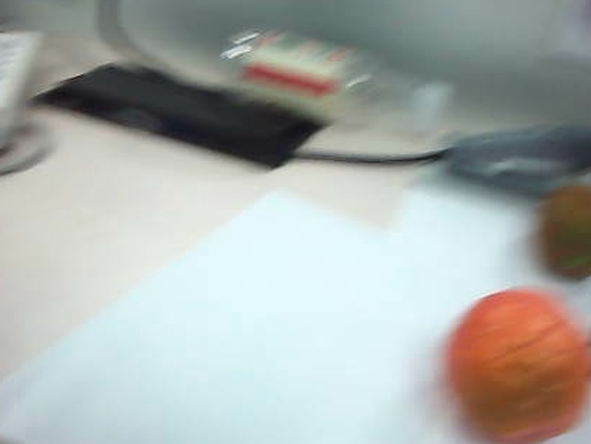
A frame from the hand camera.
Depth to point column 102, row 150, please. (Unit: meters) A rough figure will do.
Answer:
0.57
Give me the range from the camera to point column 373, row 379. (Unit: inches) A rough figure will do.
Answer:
14
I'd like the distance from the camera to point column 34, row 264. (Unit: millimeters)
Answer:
445
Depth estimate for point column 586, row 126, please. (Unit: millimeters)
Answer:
556
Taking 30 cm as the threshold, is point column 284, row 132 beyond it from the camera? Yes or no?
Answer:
Yes
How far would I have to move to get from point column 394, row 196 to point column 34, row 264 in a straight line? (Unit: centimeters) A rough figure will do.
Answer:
27
